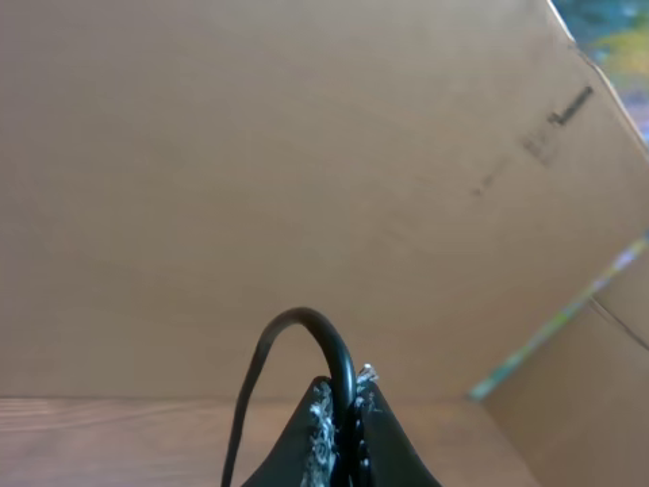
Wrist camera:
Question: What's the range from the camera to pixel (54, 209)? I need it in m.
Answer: 0.443 meters.

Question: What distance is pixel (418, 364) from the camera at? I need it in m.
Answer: 0.978 meters.

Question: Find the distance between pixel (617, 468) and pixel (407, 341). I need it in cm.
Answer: 63.5 centimeters.

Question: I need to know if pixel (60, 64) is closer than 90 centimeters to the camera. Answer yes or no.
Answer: Yes.

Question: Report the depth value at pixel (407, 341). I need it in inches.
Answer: 35.1 inches.

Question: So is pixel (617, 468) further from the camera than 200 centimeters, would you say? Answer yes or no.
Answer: No.

